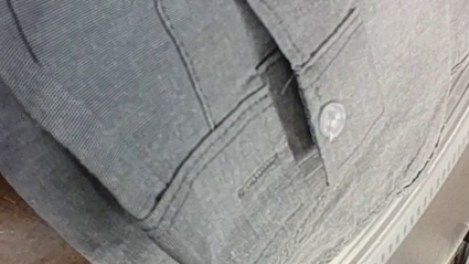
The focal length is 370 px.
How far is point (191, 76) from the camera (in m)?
0.103
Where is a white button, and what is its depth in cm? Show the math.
Location: (332, 117)
Edges: (328, 139), (335, 102)
Size in pixels = sqrt((335 - 328)^2 + (139 - 102)^2) = 38 px
Real size: about 1.5 cm
Distance = focal length * real size / size in pixels = 370 * 1.5 / 38 = 14.6 cm
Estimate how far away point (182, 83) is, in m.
0.102
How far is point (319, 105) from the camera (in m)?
0.132
